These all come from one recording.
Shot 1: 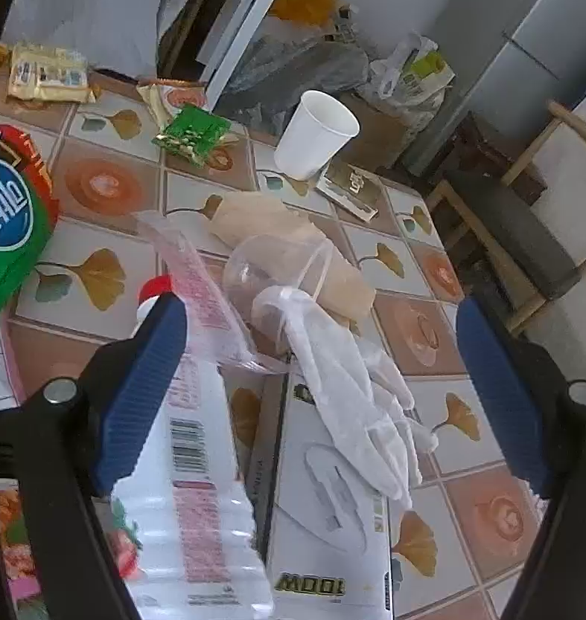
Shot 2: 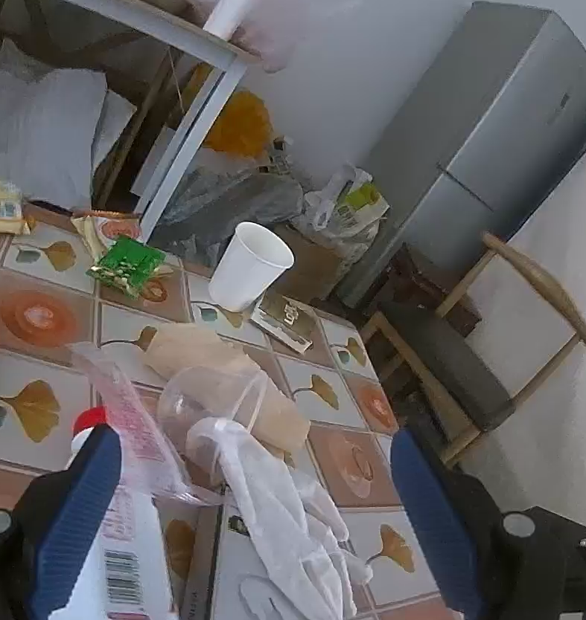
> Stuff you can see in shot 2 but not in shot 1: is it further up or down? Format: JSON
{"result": "up"}
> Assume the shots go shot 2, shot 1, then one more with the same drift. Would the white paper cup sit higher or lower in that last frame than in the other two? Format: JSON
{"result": "higher"}
